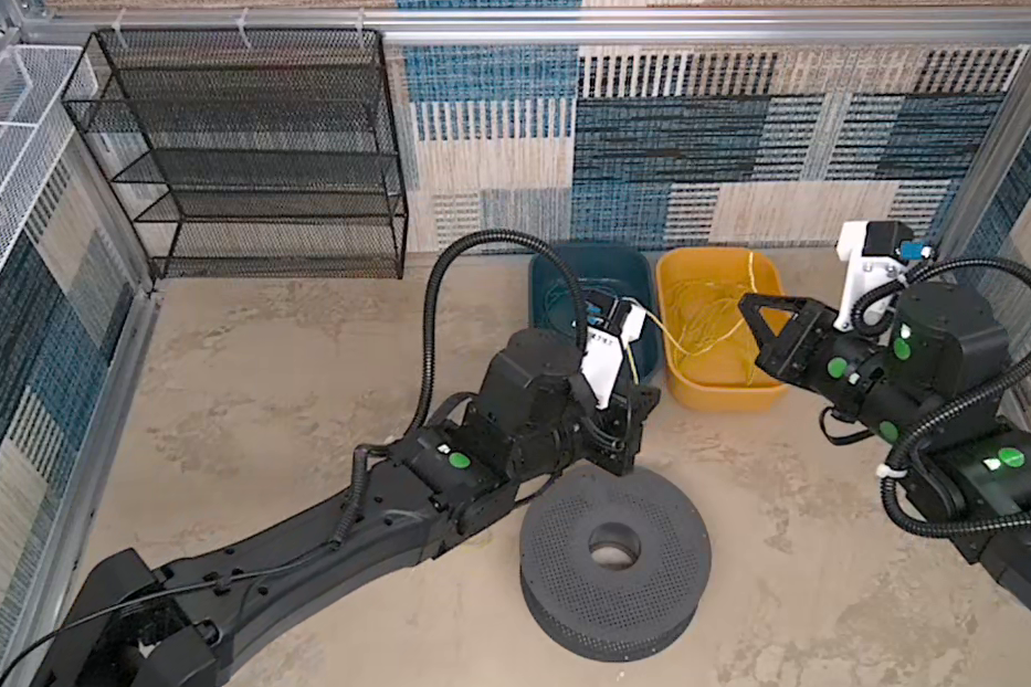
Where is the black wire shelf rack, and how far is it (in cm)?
(224, 151), 112.2 cm
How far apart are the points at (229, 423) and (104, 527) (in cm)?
18.4
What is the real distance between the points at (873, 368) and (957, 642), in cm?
43.5
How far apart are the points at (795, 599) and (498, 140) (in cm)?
67.7
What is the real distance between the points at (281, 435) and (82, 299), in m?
0.337
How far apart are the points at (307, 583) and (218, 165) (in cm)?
79.8
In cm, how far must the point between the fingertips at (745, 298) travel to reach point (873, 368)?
14.5
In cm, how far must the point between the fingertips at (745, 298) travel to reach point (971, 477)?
26.3
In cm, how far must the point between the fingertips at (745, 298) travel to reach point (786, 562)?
35.9
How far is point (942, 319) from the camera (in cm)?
54.6
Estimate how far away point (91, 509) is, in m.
0.998
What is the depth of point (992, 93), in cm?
109.2
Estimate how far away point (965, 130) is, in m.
1.135
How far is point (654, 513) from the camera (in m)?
0.896
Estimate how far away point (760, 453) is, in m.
1.030
